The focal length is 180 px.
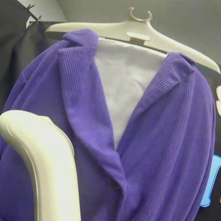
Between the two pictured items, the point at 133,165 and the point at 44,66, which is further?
the point at 44,66

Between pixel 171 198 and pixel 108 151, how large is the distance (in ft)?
0.437

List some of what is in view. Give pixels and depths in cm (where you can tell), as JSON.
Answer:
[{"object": "white steamer handle", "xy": [52, 207], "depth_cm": 9.1}, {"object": "pale hanger", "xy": [133, 32]}]

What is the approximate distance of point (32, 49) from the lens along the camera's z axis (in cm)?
100.2

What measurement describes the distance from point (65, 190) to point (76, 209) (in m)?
0.017

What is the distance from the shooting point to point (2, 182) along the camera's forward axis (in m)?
0.209

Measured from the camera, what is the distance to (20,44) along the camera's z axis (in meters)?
0.957

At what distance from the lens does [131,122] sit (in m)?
0.252

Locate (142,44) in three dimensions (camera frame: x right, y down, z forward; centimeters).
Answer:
(7.2, -15.1, 33.2)

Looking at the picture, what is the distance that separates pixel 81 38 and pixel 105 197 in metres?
0.282

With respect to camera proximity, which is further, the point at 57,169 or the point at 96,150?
the point at 96,150

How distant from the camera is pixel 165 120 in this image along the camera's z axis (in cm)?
25.3

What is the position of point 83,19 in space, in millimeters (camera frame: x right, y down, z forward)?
(-305, -1858, 2751)

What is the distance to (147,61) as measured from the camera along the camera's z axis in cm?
30.1

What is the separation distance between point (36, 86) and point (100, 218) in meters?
0.245

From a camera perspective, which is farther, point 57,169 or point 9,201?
point 9,201

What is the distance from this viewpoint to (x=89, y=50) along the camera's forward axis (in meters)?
0.275

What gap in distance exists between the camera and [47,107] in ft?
0.811
